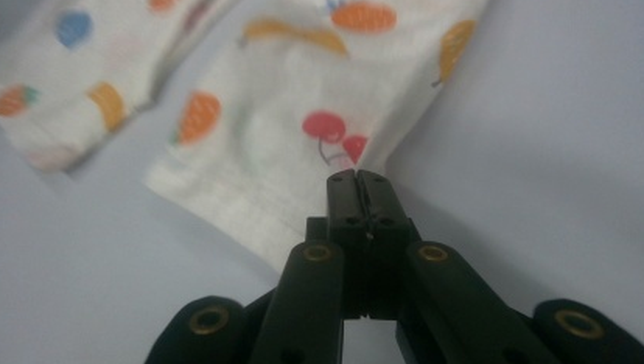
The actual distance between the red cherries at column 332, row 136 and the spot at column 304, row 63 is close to 4 cm.
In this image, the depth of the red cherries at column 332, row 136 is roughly 13 cm.
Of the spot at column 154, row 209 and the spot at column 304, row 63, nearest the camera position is the spot at column 304, row 63.
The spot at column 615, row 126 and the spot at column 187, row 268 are 19 cm apart.
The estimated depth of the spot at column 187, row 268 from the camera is 15 cm.
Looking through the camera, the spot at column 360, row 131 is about 13 cm away.
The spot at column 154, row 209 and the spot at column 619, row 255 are 19 cm apart.
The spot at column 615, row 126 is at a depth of 13 cm.
